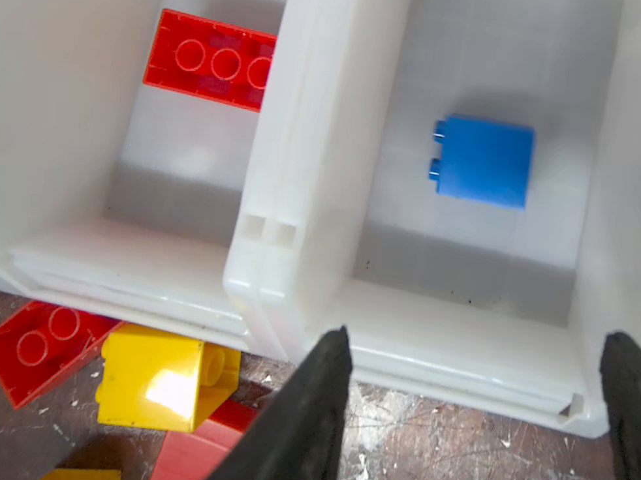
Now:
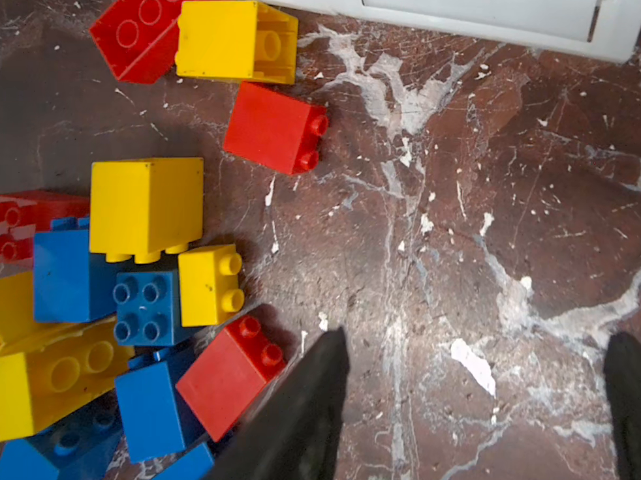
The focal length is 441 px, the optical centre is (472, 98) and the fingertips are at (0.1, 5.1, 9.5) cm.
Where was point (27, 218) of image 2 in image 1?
out of view
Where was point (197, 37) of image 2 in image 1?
[125, 380]
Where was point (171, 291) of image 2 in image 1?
out of view
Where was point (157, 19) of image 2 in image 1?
[73, 335]
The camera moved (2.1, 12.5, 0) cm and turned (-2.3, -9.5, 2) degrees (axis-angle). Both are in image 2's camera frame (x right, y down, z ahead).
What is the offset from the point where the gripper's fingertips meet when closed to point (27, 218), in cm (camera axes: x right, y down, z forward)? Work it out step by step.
Same point in image 1: out of view, so can't triangulate
Depth ≈ 22.3 cm
Right of the camera ≈ -22.6 cm
Down from the camera ≈ 5.7 cm
Offset = (right, down, depth) − fingertips = (-22.6, 5.7, 22.3) − (0.1, 5.1, 9.5) = (-22.7, 0.6, 12.8) cm
Between the fingers? no
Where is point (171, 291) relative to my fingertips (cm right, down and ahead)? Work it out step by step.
Same point in image 1: out of view, so can't triangulate
Depth ≈ 20.5 cm
Right of the camera ≈ -14.0 cm
Down from the camera ≈ 8.4 cm
Offset = (right, down, depth) − fingertips = (-14.0, 8.4, 20.5) − (0.1, 5.1, 9.5) = (-14.1, 3.3, 11.0) cm
Between the fingers? no
